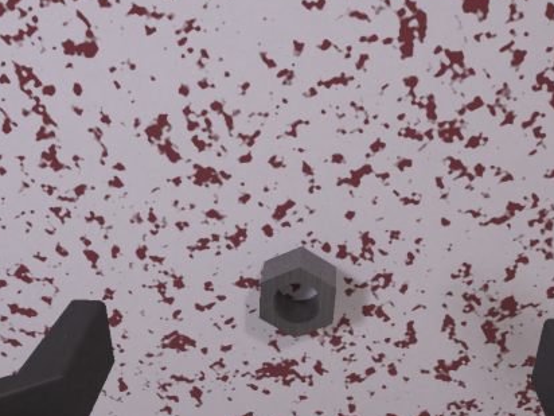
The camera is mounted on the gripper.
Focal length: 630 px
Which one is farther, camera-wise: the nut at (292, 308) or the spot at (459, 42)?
the nut at (292, 308)
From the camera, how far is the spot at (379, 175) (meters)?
approx. 0.257 m
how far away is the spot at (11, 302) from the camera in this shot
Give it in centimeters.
approx. 30.2 cm
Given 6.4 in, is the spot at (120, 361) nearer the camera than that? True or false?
false
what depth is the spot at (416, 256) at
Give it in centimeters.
approx. 27.3 cm
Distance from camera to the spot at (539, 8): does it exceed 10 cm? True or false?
true
